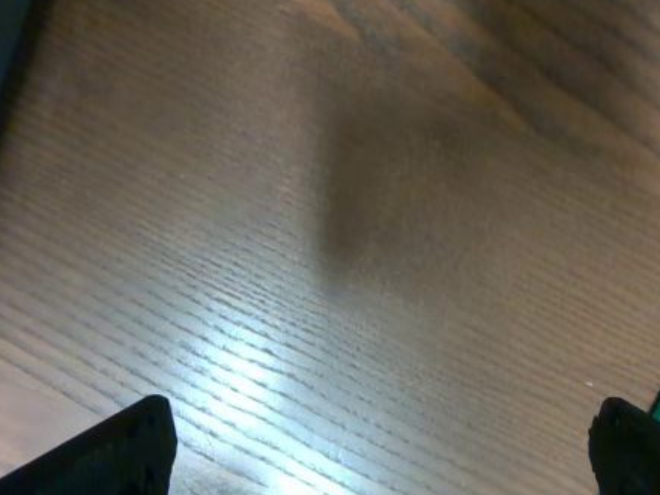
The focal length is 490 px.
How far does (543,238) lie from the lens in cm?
19.1

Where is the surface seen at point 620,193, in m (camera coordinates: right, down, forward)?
(0.118, -0.022, 0.187)

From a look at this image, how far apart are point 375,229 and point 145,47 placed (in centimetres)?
11.4

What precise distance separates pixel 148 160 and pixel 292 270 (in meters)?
0.072

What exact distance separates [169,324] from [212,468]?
64 mm

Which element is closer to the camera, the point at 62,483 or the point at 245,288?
the point at 62,483

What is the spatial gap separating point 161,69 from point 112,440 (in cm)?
15.7

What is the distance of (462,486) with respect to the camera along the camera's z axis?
201mm

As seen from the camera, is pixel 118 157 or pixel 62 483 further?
pixel 118 157

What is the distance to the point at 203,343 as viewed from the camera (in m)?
0.205

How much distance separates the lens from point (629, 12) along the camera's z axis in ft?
0.596

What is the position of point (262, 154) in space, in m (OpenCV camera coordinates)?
(-0.026, -0.037, 0.197)

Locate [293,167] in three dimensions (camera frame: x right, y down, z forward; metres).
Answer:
(-0.014, -0.032, 0.197)

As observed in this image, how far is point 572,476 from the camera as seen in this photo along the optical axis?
197mm

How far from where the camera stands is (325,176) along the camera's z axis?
19.6cm

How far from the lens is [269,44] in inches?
7.64

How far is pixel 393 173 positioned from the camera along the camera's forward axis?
0.194 metres

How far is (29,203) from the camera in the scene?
0.206 m

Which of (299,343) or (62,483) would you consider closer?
(62,483)

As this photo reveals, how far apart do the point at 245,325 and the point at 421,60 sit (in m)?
0.127

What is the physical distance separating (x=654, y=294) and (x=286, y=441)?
165 mm
